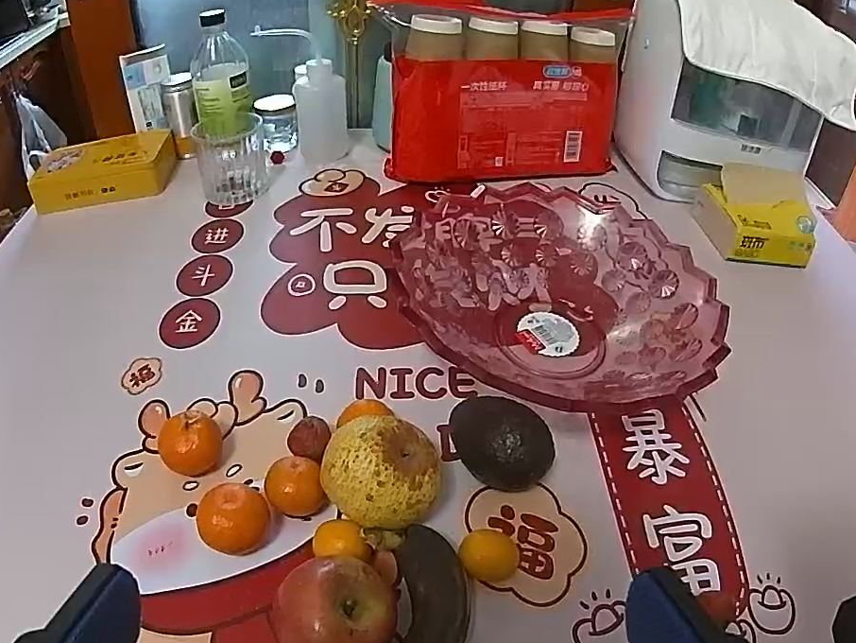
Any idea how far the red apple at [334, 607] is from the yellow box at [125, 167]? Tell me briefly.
roughly 58.1 cm
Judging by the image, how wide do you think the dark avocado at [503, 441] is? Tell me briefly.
Close to 7.3 cm.
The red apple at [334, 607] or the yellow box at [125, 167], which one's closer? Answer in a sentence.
It's the red apple.
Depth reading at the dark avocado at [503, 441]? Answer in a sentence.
The dark avocado at [503, 441] sits about 35.7 cm away.
